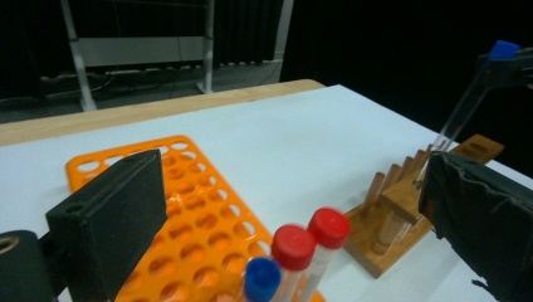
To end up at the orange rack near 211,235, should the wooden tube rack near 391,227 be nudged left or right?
left
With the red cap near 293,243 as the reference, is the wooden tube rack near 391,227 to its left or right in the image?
right
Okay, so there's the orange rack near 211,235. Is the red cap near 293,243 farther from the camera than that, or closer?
closer
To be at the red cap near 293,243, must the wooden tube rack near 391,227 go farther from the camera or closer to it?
closer
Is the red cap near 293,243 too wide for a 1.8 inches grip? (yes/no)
no
